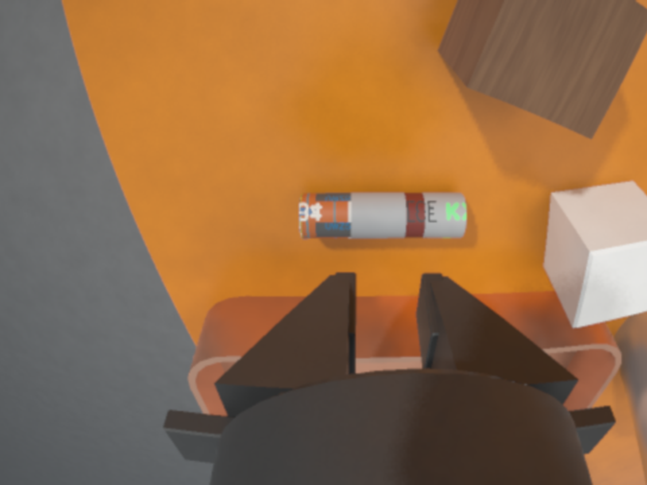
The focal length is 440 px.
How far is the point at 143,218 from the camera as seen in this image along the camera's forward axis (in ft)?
0.626

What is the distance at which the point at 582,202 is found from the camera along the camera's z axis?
0.159 meters

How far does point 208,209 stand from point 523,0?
0.147m

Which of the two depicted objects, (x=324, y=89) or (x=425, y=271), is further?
(x=425, y=271)

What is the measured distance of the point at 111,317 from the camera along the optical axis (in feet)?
4.292

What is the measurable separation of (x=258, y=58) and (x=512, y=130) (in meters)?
0.101

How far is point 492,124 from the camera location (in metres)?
0.155

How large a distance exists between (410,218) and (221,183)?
0.079m

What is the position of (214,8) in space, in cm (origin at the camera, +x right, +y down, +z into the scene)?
(-3.9, -8.1, 13.4)

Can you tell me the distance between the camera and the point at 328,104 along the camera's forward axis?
0.507ft

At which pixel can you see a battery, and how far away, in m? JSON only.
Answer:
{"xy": [382, 214], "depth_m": 0.164}

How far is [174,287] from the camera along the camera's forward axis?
0.217 metres

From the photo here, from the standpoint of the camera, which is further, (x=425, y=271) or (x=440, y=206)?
(x=425, y=271)

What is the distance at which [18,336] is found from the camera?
144.1 cm

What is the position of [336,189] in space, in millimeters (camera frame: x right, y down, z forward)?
(5, -22, 177)

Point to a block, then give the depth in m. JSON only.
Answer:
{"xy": [547, 54], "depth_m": 0.096}

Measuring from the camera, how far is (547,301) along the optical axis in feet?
0.662

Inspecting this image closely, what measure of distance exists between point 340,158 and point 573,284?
0.358 ft
